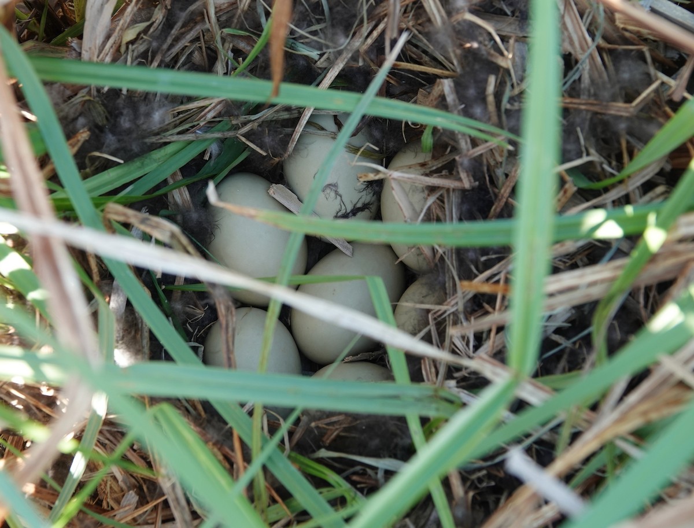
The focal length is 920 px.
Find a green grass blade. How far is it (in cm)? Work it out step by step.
Position in the image: (247, 91)
Edge pixels: (14, 70), (514, 136)
Size in pixels = sqrt((514 - 14)**2 + (136 - 70)**2) = 504 px
True size ~ 16.8 cm
Distance from the camera = focal length * true size / size in pixels = 920 * 16.8 / 504 = 30.7 cm
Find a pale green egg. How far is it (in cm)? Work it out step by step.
Position in the image: (250, 235)
Edge pixels: (235, 174), (266, 305)
Size in pixels = sqrt((266 - 235)**2 + (305 - 174)**2) = 135 px
True size ~ 5.6 cm
Distance from the camera = focal length * true size / size in pixels = 920 * 5.6 / 135 = 38.2 cm
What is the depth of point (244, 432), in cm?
30.8
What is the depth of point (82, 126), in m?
0.348
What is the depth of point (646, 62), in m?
0.329
